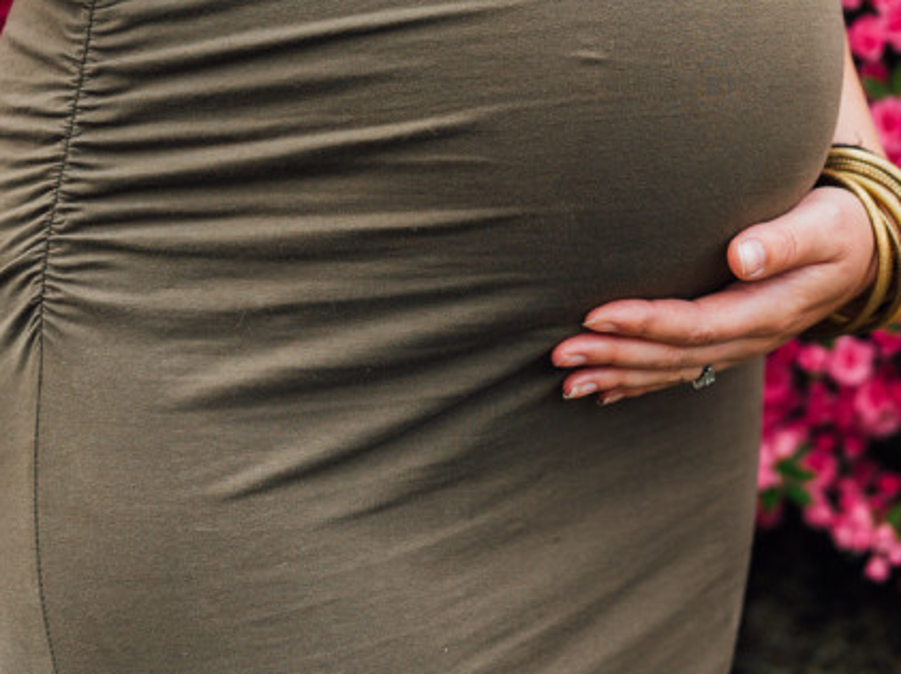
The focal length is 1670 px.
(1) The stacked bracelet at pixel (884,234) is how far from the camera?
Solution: 72.0 cm
